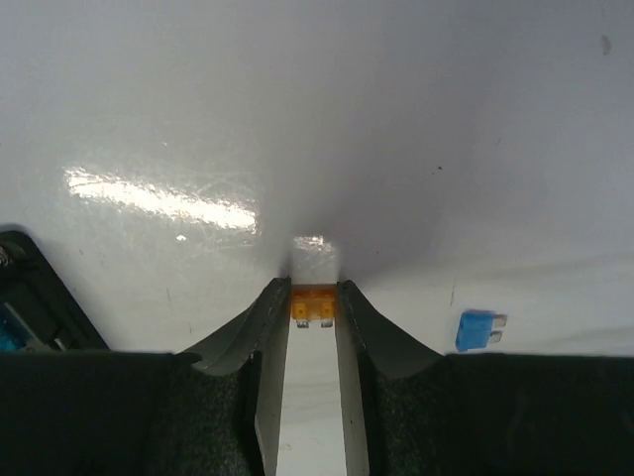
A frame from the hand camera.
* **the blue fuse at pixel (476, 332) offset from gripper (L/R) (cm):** 7.1 to the right
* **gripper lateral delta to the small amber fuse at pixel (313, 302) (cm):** 0.3 to the right
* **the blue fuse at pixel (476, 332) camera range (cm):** 16.2
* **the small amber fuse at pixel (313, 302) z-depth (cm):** 14.9
